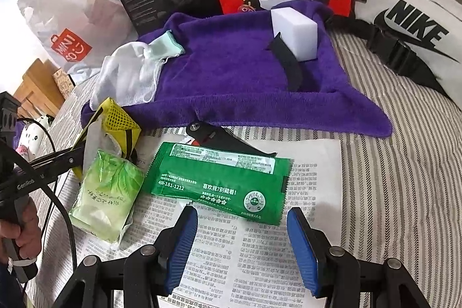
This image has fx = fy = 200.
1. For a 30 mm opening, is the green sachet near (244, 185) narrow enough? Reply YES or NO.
NO
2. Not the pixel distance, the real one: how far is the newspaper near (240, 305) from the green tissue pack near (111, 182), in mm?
149
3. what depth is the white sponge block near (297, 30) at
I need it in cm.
18.8
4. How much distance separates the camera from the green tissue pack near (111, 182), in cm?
15.7
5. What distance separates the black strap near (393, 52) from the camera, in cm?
18.8
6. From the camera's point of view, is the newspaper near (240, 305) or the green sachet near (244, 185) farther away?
green sachet
